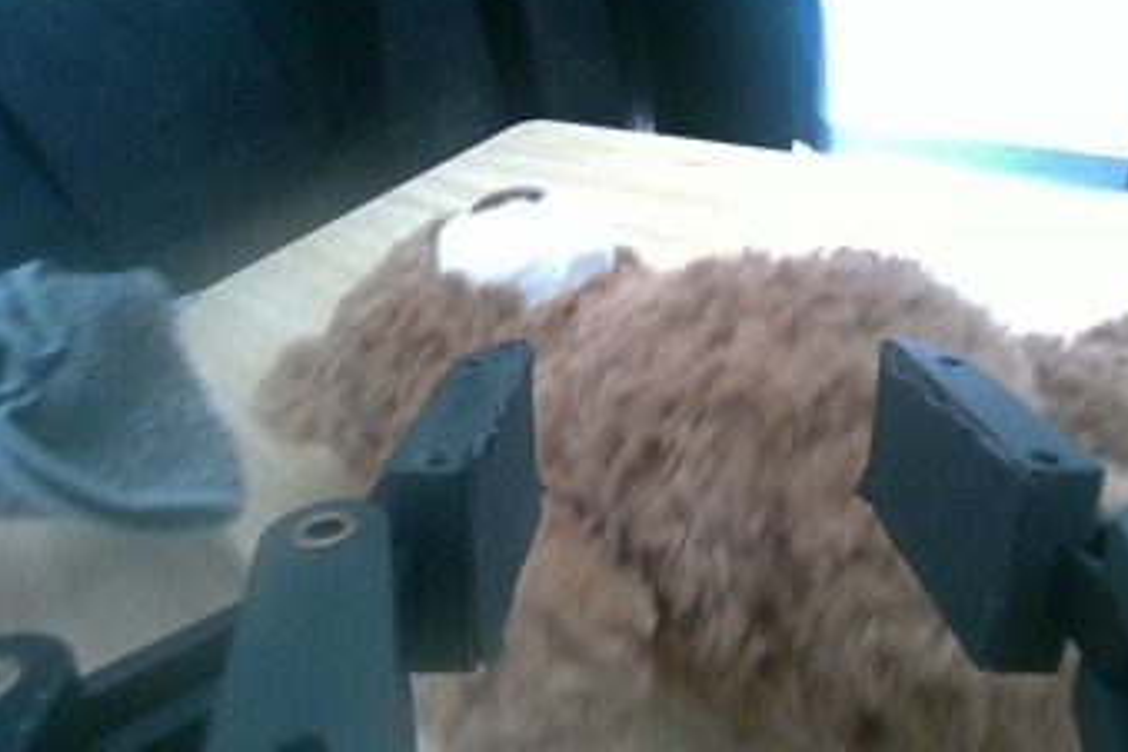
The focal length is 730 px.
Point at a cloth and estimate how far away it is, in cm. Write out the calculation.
Position in the image: (74, 387)
Opposite edges: (93, 274), (93, 520)
Size in the image = 520 − 274 = 246 px
Actual size ≈ 8.4 cm
Distance = focal length × actual size / size in the image = 730 × 8.4 / 246 = 24.9 cm
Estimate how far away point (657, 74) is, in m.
1.673
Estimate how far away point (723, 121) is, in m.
1.749
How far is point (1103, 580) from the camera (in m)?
0.063
